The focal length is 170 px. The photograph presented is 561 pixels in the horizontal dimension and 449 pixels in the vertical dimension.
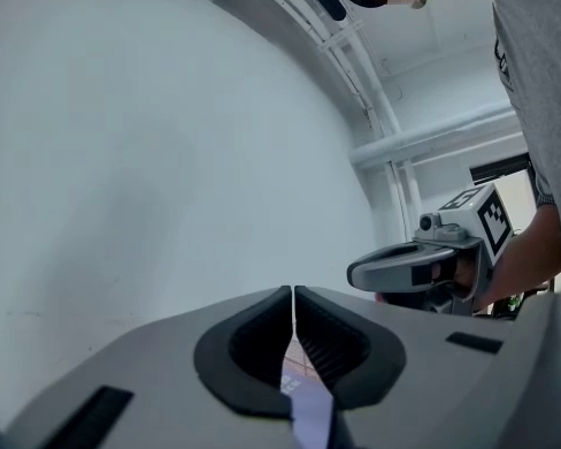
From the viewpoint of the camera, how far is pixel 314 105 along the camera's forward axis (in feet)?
3.244

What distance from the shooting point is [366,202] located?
4.943 ft

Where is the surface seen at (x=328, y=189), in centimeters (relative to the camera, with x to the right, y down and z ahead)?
(27.8, -20.2, 96.9)

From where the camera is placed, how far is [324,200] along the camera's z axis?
923 millimetres

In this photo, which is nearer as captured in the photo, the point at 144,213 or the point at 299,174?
the point at 144,213

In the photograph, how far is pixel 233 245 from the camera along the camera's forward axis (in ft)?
1.625

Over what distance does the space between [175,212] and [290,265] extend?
0.437 meters

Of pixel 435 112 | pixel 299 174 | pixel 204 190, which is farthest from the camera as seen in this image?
pixel 435 112

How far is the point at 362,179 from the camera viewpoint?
152.4cm

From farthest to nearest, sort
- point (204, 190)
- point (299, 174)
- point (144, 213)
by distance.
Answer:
point (299, 174), point (204, 190), point (144, 213)

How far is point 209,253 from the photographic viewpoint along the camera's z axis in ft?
1.441

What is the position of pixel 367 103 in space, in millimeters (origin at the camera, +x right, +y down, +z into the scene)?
(759, -1045, 1185)

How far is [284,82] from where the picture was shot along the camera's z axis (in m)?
0.786

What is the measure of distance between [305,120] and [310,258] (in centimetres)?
75.9

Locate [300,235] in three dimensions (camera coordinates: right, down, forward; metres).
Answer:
(0.084, 0.047, 0.730)

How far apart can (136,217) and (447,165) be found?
2115 millimetres

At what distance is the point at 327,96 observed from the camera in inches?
46.11

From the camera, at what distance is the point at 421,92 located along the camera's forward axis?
103.1 centimetres

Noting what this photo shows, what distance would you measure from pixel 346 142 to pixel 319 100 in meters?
0.448

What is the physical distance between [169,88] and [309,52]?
1.326m

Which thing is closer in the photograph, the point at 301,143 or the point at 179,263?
the point at 179,263

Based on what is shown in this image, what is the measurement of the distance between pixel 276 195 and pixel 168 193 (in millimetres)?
377
